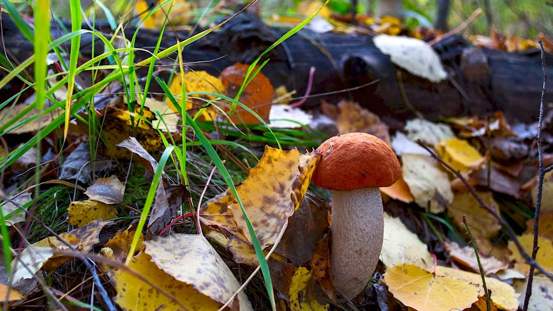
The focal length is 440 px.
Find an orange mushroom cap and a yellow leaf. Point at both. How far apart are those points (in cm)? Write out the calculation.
Orange mushroom cap: at (355, 163), depth ≈ 28.1 cm
Yellow leaf: at (264, 196), depth ≈ 29.0 cm
Offset in the image plane ≈ 6.2 cm
Depth offset = 29.0 - 28.1 = 0.9 cm
Distance = sqrt(offset in the image plane^2 + depth offset^2) = sqrt(6.2^2 + 0.9^2) = 6.3 cm
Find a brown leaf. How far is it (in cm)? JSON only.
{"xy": [304, 230], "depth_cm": 31.9}
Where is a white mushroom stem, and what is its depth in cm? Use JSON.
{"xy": [355, 238], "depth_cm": 30.8}
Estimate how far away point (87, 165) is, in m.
0.34
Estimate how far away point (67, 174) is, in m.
0.33
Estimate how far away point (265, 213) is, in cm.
28.6
